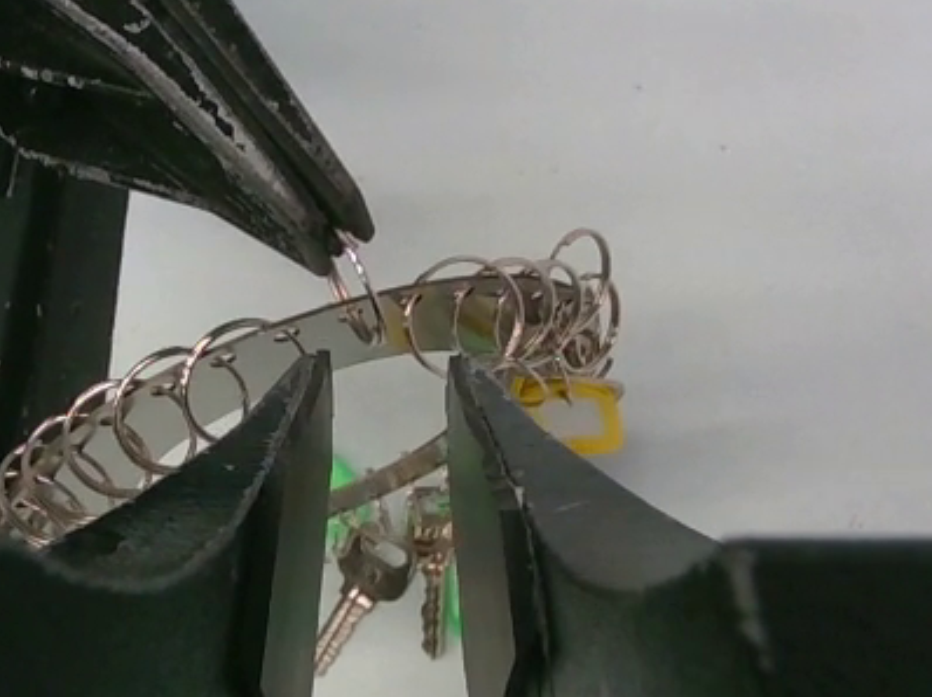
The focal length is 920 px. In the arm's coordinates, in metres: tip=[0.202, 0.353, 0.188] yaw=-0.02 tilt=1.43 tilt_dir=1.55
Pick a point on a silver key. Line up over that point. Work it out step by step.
Silver key: pixel (375, 564)
Going straight down, the gripper lands at: (416, 596)
Offset right in the picture ≈ -0.013 m
Offset up in the picture ≈ 0.008 m
Picture right, in the arm's axes = (cos(yaw), sin(yaw)) = (cos(-0.02), sin(-0.02)) = (1.000, -0.020)
Picture up, in the arm's axes = (-sin(yaw), cos(yaw)) = (0.020, 1.000)
Move = offset right × picture right + offset up × picture up = -0.013 × (1.000, -0.020) + 0.008 × (0.020, 1.000) = (-0.013, 0.008) m
Goal = tip + move = (0.202, 0.353) + (-0.013, 0.008) = (0.189, 0.361) m
Distance to move = √((-0.013)² + 0.008²) = 0.015 m
Already lined up (within 0.02 m)? 0.015 < 0.02, so yes
